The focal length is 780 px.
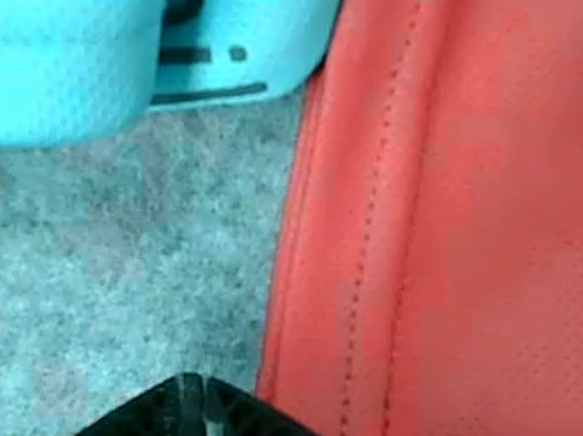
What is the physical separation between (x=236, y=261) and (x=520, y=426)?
0.176 ft

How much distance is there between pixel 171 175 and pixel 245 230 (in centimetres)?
1.5

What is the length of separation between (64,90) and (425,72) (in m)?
0.06

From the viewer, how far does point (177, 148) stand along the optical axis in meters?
0.12

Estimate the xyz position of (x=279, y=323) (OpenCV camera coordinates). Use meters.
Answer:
(-0.002, 0.017, 0.124)

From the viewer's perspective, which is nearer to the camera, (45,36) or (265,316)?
(45,36)

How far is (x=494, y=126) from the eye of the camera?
0.12 metres

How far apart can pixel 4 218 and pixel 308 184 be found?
49mm

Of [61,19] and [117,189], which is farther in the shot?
[117,189]

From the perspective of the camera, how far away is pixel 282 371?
124 millimetres

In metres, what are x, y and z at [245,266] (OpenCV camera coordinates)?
(-0.008, 0.008, 0.128)

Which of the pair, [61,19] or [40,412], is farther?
[40,412]

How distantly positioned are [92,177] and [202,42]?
0.102ft

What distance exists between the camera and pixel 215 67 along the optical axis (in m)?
0.11

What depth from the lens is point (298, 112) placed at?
12.7 centimetres

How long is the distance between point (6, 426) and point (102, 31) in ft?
0.24

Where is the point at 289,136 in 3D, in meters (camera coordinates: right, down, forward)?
(0.000, -0.013, 0.127)

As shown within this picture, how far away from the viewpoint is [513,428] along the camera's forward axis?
0.425ft

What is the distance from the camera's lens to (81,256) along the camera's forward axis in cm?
12.6

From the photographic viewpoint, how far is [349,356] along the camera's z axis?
0.405 ft

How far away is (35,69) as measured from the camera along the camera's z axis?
0.09 m
